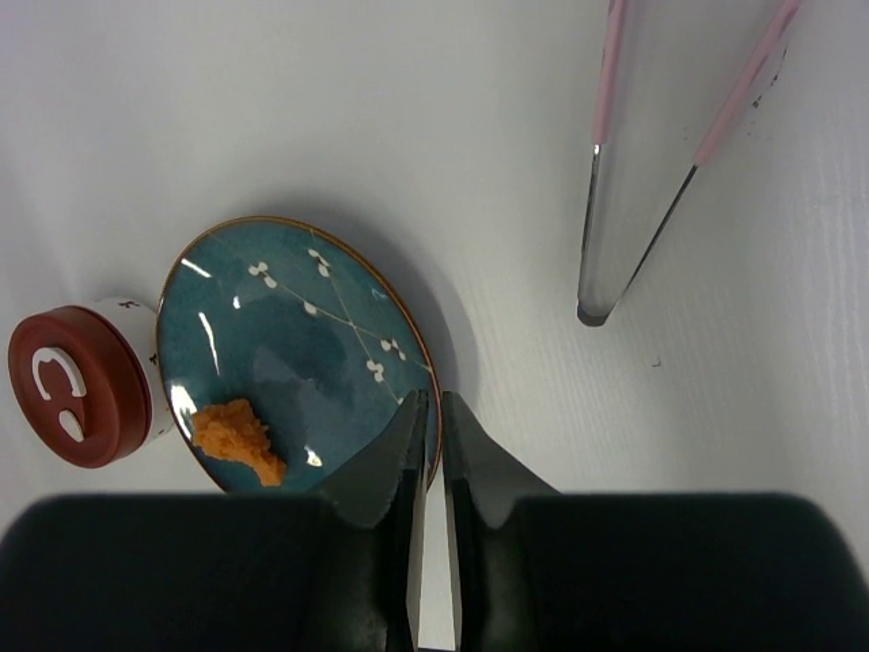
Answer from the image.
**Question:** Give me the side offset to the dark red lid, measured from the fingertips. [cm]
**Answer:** 23.3 cm left

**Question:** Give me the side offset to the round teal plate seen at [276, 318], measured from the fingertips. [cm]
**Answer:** 10.3 cm left

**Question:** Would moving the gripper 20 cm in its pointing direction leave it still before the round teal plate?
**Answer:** no

